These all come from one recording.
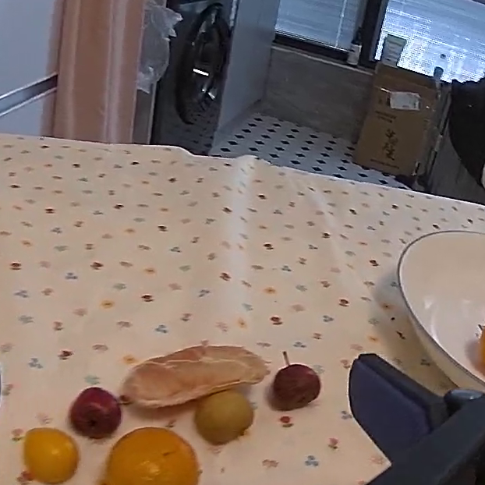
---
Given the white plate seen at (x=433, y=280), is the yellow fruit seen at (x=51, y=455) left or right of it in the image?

left

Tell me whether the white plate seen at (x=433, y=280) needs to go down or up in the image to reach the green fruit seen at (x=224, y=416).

down

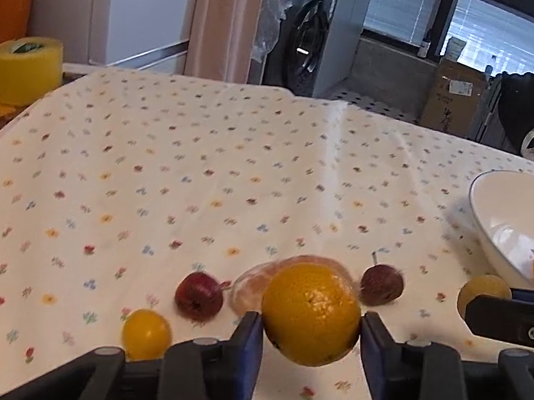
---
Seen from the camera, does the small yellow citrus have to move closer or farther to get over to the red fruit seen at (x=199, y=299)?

farther

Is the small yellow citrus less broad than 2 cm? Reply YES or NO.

NO.

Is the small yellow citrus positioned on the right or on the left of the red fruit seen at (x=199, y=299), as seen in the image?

right

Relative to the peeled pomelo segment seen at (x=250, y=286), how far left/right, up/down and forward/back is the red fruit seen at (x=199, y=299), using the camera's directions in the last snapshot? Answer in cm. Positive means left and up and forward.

[2.4, -0.5, -1.3]

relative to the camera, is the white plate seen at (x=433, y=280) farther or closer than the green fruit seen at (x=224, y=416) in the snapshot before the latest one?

farther

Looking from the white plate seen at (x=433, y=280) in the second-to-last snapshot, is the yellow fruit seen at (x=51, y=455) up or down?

down

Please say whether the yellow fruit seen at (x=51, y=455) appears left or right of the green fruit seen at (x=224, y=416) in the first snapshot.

left

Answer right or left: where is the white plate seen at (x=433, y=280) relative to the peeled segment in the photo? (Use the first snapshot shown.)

right

